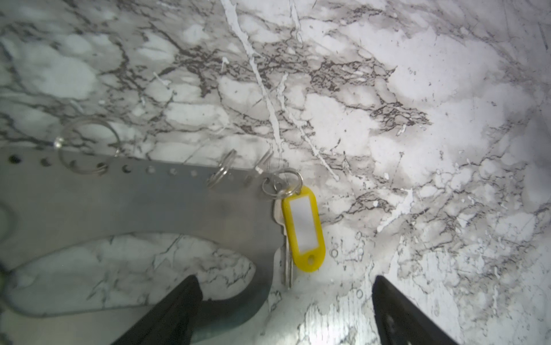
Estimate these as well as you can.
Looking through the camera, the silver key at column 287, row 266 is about 116mm away.
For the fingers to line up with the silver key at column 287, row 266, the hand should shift 4mm to the right.
